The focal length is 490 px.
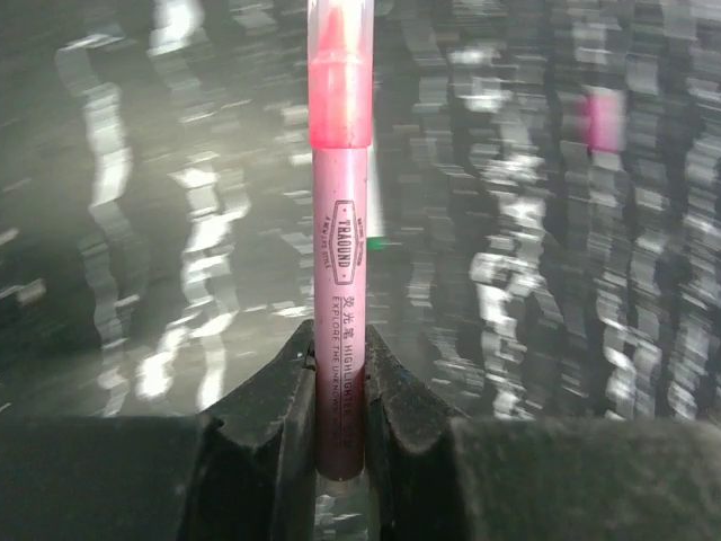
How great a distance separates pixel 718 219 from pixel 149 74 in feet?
1.833

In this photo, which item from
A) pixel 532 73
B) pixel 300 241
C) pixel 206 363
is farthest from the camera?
pixel 532 73

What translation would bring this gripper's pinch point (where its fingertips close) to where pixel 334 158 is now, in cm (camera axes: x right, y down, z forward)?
(0.1, -4.1, -5.2)

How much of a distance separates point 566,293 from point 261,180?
26.2 centimetres

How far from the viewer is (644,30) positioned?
0.426 meters

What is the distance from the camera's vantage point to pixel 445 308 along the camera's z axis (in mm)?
322

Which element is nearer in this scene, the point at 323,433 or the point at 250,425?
the point at 250,425

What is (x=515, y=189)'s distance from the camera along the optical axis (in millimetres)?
350

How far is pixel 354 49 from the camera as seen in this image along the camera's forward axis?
9.3 centimetres

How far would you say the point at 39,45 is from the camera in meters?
0.196

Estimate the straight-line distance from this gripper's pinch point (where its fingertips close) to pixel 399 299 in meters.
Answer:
0.155

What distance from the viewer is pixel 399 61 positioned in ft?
0.955

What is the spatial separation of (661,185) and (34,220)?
0.490 metres

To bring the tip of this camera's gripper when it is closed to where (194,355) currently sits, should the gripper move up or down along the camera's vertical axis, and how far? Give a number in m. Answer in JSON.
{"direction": "down", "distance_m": 0.023}

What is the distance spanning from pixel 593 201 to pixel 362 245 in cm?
35.5

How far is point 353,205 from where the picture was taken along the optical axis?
0.327ft

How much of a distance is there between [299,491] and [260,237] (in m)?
0.185

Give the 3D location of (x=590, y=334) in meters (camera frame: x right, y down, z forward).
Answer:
(0.192, 0.053, 0.409)

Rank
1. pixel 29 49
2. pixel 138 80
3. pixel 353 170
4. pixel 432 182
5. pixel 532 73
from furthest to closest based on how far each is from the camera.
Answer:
pixel 532 73 > pixel 432 182 > pixel 138 80 > pixel 29 49 > pixel 353 170

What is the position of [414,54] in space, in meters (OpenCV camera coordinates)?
(0.032, -0.131, 0.297)

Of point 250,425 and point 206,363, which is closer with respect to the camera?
point 250,425

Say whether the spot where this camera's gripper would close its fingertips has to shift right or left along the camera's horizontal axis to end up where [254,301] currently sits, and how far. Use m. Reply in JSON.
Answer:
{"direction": "left", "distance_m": 0.049}

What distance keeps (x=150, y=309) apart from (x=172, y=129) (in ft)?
0.279

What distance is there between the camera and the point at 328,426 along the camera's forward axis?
106 millimetres

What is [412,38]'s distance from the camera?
0.969 ft

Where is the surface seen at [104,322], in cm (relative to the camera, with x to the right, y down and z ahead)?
(-11.5, 2.4, 21.5)
